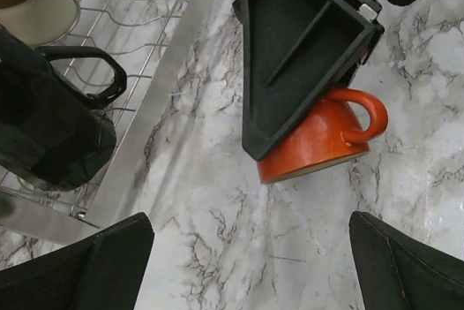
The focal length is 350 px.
Is the dish rack near (133, 3) supposed to come closer to the camera or go farther from the camera to get to the small orange-red cup near (329, 138)?
Closer.

Across the image, toward the dish rack near (133, 3), which way does the small orange-red cup near (329, 138) need to go? Left or right?
Left.

To put the dish rack near (133, 3) at the small orange-red cup near (329, 138), which way in the frame must it move? Answer with up or down.
Down.

